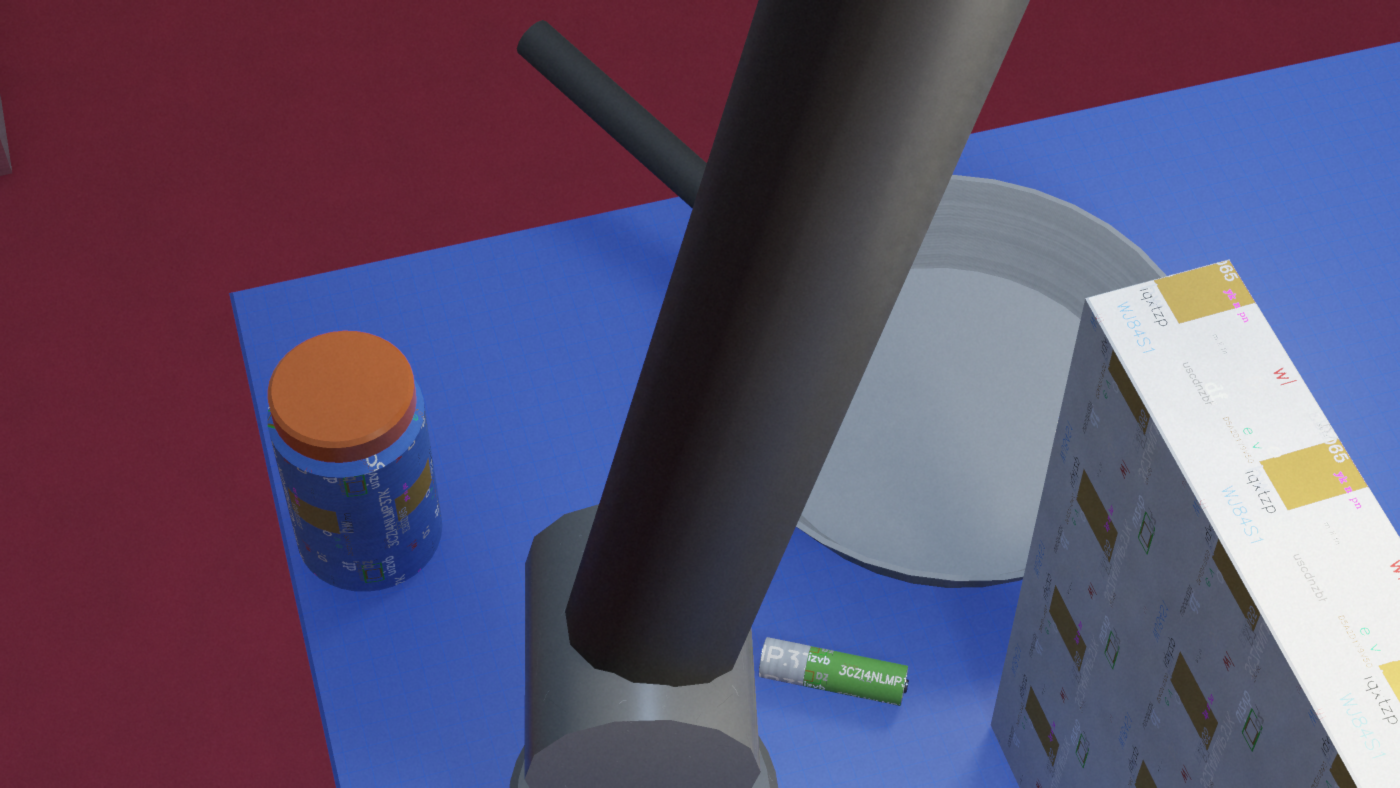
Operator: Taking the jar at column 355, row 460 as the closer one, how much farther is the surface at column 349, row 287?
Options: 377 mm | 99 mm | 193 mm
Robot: 193 mm
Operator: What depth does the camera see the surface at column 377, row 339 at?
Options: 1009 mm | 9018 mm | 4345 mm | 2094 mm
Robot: 1009 mm
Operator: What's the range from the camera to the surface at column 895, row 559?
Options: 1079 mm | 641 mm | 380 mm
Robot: 1079 mm
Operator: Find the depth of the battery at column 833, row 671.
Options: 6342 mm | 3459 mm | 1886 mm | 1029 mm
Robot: 1029 mm
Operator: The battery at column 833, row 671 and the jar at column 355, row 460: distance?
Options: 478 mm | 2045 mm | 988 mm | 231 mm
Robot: 231 mm
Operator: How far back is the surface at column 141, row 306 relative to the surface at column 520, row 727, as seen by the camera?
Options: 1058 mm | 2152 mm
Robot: 1058 mm
